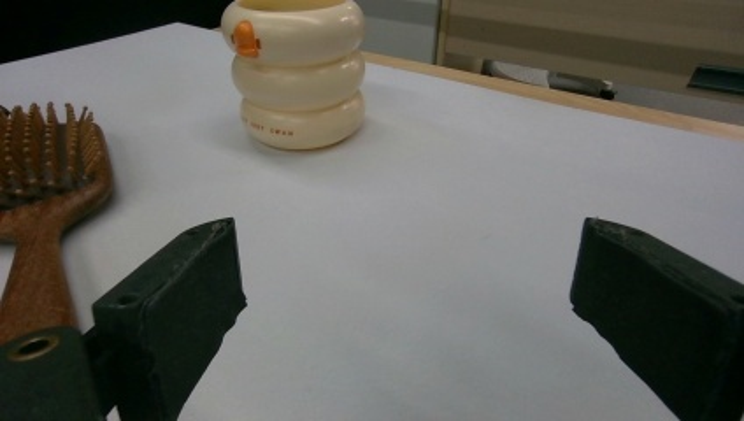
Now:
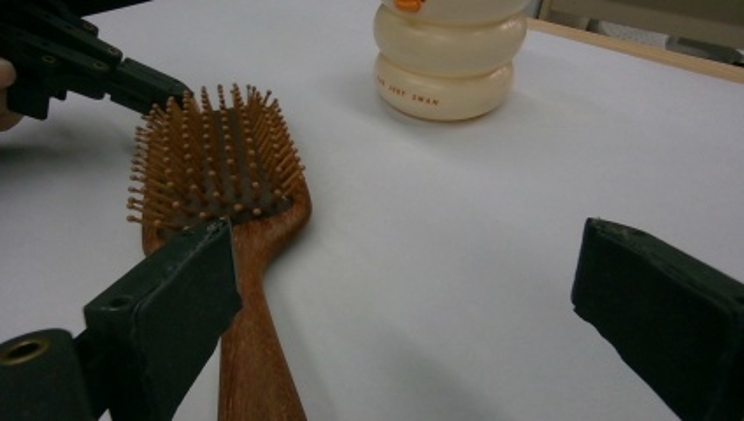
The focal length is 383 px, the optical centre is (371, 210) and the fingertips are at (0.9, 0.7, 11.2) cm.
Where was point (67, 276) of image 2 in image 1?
out of view
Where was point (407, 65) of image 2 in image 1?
[264, 104]
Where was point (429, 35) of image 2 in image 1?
[279, 77]
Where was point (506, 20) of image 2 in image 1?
[342, 59]
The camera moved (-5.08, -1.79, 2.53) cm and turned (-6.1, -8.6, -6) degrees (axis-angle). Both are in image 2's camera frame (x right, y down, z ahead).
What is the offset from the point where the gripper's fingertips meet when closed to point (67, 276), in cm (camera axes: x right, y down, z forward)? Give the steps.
Match in image 1: out of view, so can't triangulate
Depth ≈ 18.0 cm
Right of the camera = (x - centre x) × depth / focal length = (67 - 371) × 18.0 / 383 = -14.3 cm
Down from the camera = (y - centre y) × depth / focal length = (276 - 210) × 18.0 / 383 = 3.1 cm
Offset = (right, down, depth) - fingertips = (-14.3, 3.1, 18.0) - (0.9, 0.7, 11.2) = (-15.2, 2.4, 6.8) cm
Would closing now pinch that exact spot? no
